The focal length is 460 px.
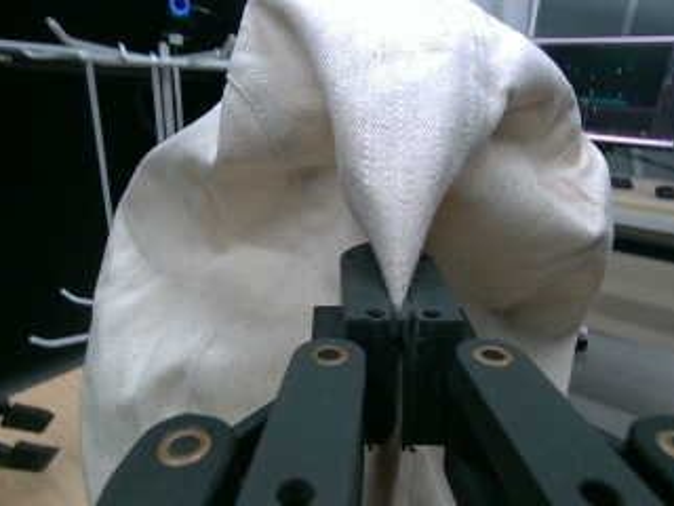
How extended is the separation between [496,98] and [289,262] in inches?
2.86

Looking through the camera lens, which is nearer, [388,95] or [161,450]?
[161,450]

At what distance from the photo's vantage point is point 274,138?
134 millimetres

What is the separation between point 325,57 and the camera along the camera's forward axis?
10.6 centimetres

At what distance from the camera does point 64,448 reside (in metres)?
0.503

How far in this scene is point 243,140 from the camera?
0.447 feet

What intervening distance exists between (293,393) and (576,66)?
1.896 metres

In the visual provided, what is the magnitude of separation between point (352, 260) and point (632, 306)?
1526 mm

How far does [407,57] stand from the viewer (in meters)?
0.103

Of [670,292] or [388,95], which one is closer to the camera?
[388,95]

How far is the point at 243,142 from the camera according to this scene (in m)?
0.137

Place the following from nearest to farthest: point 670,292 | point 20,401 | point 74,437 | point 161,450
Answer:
point 161,450
point 74,437
point 20,401
point 670,292

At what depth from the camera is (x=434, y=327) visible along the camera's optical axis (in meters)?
0.079

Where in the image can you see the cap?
(361, 199)

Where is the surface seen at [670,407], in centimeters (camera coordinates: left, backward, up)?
(-120.3, -162.1, -55.8)

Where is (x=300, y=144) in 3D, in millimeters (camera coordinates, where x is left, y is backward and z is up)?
(11, -135, 32)

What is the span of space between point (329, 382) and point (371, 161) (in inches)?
1.91

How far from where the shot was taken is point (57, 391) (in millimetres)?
591
